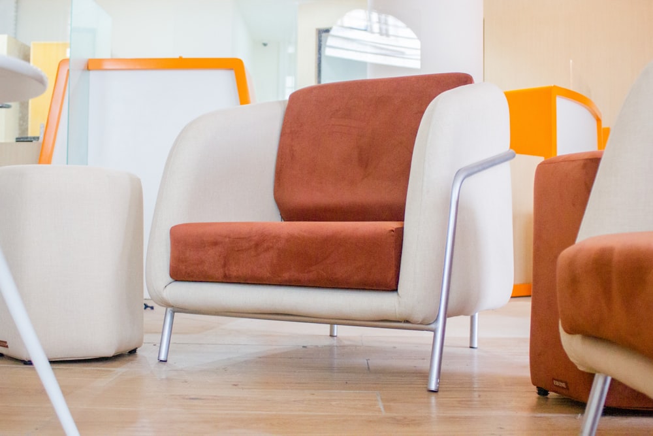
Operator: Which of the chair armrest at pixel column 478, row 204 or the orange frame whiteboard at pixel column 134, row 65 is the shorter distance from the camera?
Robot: the chair armrest
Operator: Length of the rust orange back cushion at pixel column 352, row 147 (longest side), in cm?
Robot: approximately 61 cm
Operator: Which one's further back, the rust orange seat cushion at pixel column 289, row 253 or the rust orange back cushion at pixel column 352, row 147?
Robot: the rust orange back cushion
